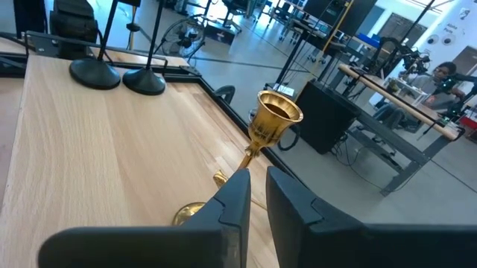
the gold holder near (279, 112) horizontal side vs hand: right
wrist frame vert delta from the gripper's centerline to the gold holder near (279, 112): up: 1.3 centimeters
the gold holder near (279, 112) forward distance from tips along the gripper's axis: 6.3 centimeters
